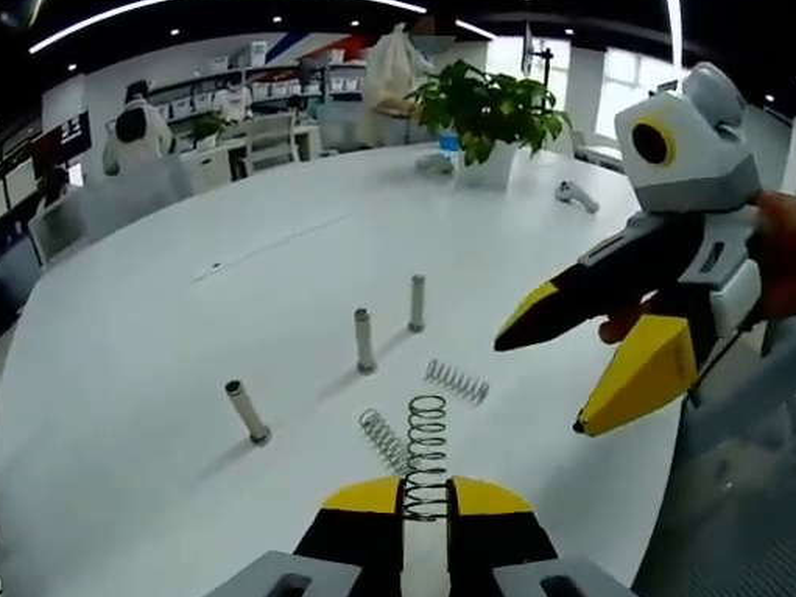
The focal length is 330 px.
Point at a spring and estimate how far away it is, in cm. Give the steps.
Location: (468, 387)
Edge pixels: (427, 367), (486, 395)
Apparent span = sqrt((486 - 427)^2 + (395 - 367)^2) = 65 px
Physical span: about 5.5 cm
Depth = focal length * physical span / apparent span = 330 * 5.5 / 65 = 27.9 cm
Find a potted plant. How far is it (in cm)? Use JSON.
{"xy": [496, 114], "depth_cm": 62.1}
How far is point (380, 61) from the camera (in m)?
1.159
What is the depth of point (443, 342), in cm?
30.7
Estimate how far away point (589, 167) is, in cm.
141.7
